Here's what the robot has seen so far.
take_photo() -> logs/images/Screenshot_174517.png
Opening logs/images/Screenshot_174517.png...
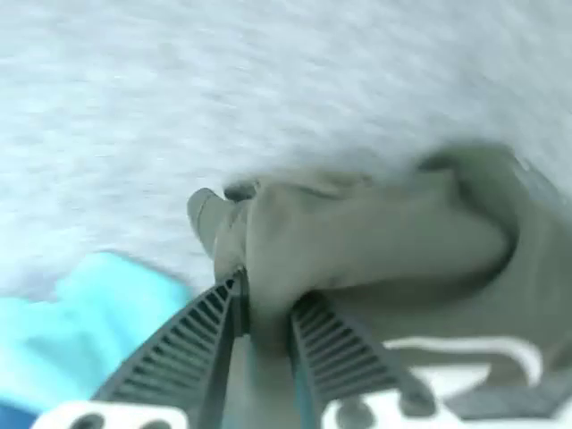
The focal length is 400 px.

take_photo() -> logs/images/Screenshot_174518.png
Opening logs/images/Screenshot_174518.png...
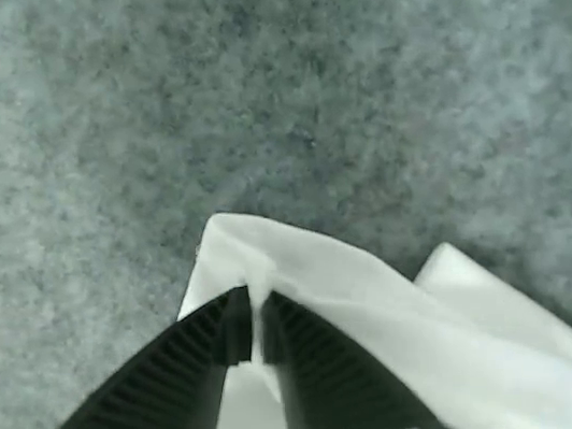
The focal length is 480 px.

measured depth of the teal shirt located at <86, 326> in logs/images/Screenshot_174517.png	0.247 m
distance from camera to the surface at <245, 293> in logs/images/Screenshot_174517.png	0.121 m
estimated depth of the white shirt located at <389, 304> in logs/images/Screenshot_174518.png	0.118 m
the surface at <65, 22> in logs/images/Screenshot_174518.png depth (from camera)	0.116 m
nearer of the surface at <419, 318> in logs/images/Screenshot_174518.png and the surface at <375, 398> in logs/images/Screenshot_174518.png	The surface at <375, 398> in logs/images/Screenshot_174518.png
